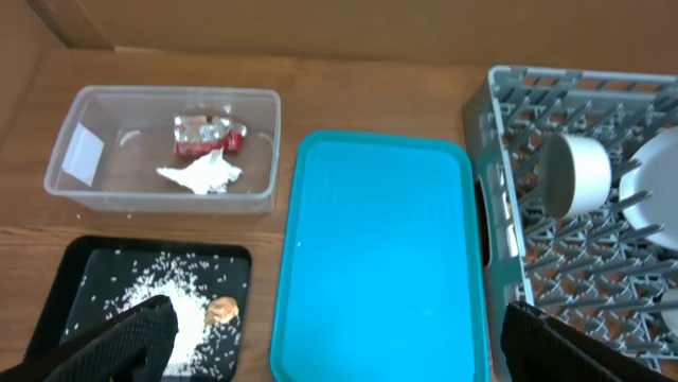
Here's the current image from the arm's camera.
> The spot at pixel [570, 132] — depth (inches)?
25.1 in
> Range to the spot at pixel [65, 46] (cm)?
72.0 cm
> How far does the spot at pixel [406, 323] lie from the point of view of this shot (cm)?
50.2 cm
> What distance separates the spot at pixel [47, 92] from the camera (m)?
0.645 m
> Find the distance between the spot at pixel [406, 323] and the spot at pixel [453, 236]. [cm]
15.9 cm
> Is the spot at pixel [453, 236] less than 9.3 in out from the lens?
no
